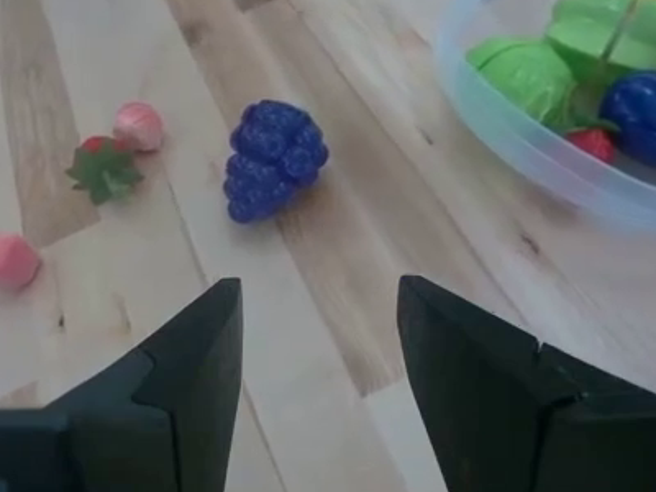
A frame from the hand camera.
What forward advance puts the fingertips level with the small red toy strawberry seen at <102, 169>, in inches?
Around 7.2 inches forward.

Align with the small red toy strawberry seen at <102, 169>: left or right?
Left!

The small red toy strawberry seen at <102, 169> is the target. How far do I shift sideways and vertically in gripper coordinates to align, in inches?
Shift 4.0 inches left and 1.1 inches down.

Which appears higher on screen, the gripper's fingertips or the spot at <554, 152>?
The spot at <554, 152> is higher in the image.

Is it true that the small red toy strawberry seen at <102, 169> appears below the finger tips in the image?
No.

